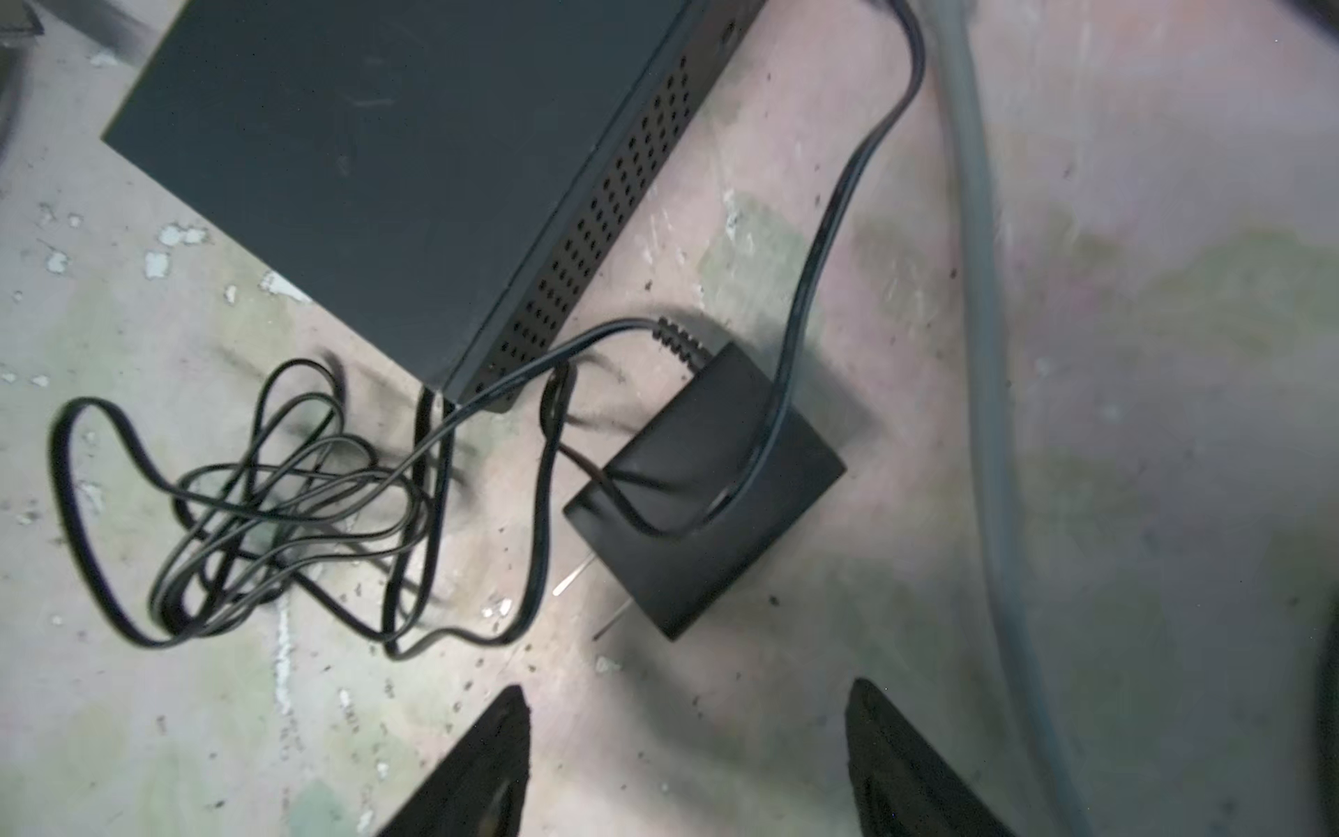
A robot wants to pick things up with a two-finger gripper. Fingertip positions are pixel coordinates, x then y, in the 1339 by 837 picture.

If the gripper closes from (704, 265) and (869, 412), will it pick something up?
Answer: Yes

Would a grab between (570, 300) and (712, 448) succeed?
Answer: No

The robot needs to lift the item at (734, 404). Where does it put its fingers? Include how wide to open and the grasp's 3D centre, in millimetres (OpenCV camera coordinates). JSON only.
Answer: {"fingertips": [[685, 323], [871, 494]], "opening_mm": 58, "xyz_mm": [23, -7, 112]}

